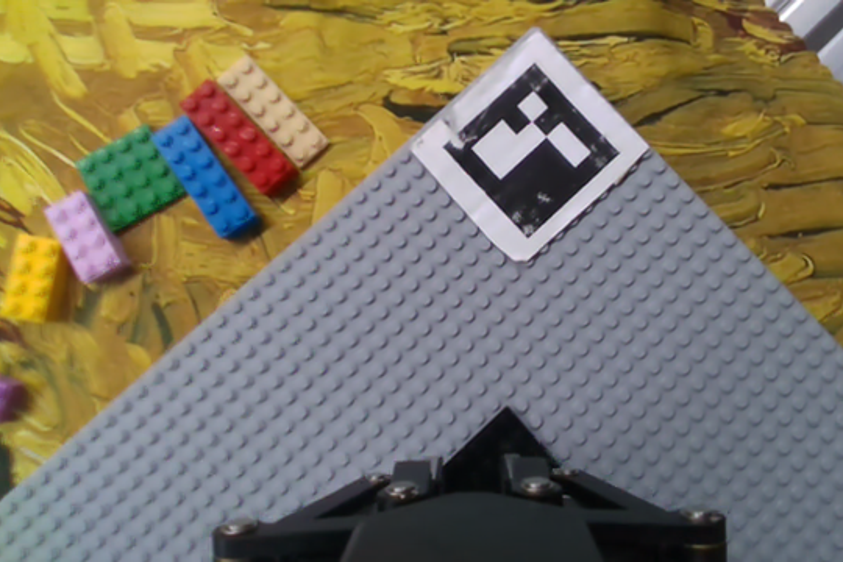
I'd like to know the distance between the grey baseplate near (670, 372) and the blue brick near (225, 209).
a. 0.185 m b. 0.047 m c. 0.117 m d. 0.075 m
a.

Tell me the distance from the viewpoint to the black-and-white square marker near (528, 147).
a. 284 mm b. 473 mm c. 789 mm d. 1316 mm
a.

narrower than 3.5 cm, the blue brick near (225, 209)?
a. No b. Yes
b.

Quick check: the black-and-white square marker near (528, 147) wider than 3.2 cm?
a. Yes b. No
a.

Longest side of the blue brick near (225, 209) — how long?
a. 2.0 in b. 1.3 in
a.

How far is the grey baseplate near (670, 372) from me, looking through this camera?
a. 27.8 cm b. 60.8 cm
a.

